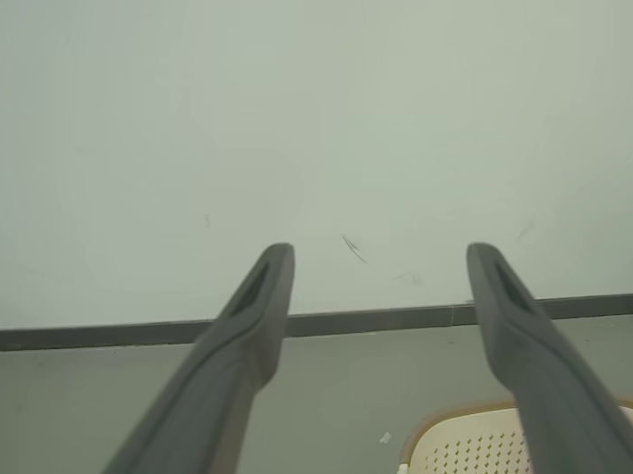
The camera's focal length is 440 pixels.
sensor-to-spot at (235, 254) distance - 67.1 centimeters
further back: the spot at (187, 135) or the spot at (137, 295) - The spot at (137, 295)
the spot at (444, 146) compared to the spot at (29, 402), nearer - The spot at (444, 146)
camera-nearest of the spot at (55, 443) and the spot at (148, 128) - The spot at (148, 128)
